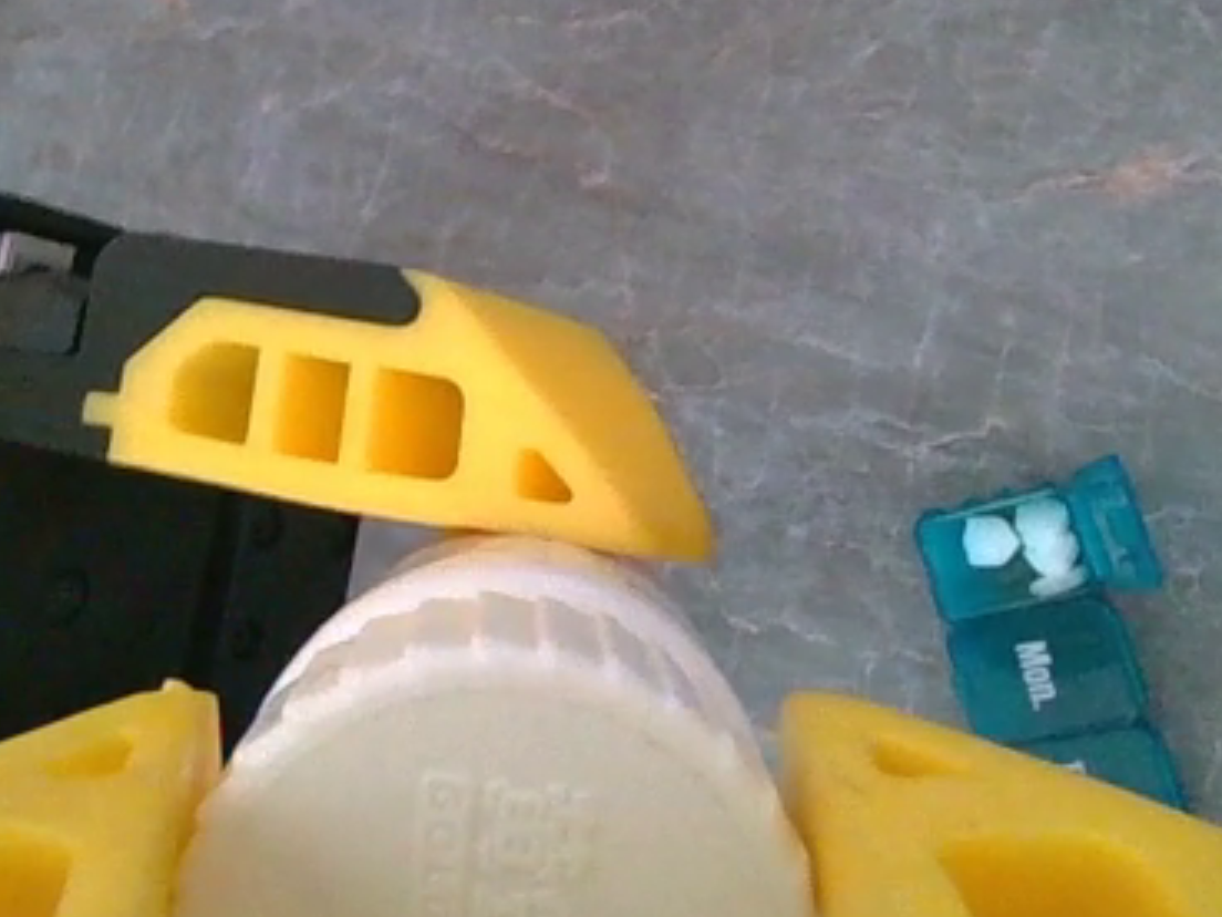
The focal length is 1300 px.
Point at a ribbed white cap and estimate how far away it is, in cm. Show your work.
Pixel: (493, 848)
Edges: (204, 809), (782, 809)
Apparent size = 782 - 204 = 578 px
True size ≈ 3.4 cm
Distance = focal length · true size / apparent size = 1300 · 3.4 / 578 = 7.6 cm
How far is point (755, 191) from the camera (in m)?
0.38
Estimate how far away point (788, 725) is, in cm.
8.5
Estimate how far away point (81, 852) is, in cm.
6.9
